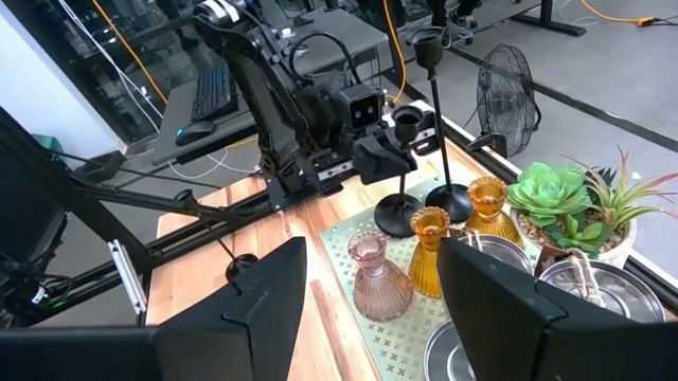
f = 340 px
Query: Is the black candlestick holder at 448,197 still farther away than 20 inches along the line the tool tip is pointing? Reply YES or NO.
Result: NO
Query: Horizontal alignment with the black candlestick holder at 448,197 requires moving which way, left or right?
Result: right
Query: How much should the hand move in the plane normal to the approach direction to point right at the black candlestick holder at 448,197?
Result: right by 4.9 inches and down by 4.2 inches
